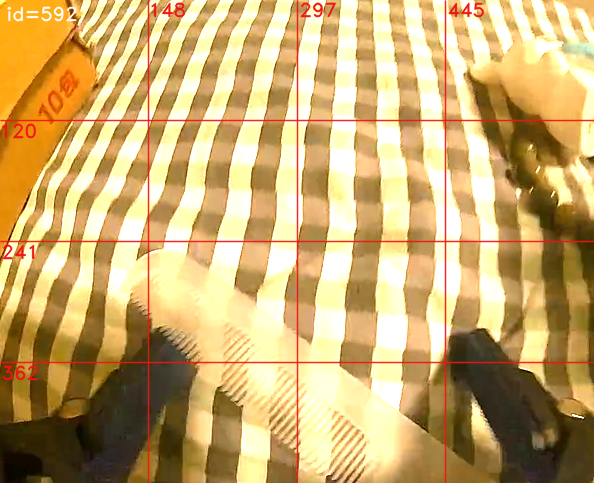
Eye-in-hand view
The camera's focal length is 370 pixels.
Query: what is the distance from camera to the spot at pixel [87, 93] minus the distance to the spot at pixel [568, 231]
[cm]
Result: 4.9
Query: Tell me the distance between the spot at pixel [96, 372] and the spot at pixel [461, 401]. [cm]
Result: 11.2
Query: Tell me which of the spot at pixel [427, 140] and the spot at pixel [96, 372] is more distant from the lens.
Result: spot at pixel [427, 140]
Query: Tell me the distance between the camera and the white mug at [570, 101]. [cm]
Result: 10.3
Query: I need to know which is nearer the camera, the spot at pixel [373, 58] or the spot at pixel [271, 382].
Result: spot at pixel [271, 382]
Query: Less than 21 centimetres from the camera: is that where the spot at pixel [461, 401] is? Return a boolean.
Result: true
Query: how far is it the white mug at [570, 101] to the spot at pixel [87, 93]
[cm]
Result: 22.0
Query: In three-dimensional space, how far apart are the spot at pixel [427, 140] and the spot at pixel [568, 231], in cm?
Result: 6.6
